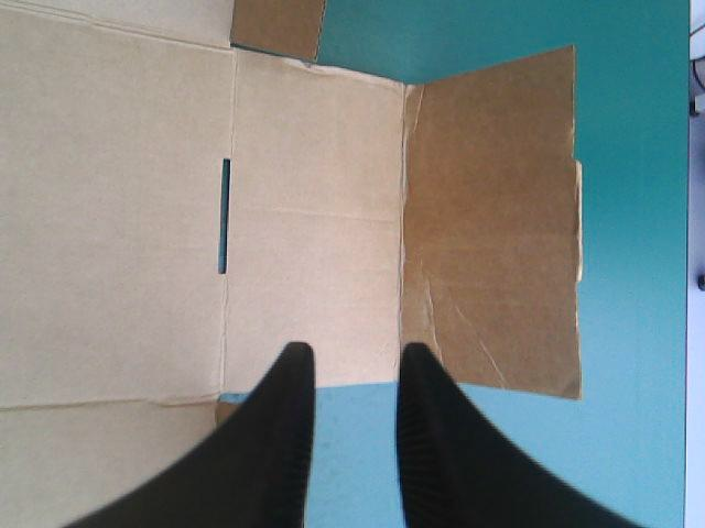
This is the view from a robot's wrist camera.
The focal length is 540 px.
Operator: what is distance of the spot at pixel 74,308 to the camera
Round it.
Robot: 24 centimetres
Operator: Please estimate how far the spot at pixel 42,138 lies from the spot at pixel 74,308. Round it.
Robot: 8 centimetres
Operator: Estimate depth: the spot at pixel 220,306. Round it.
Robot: 27 centimetres
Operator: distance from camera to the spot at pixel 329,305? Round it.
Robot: 29 centimetres
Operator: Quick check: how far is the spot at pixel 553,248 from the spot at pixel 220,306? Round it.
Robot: 16 centimetres
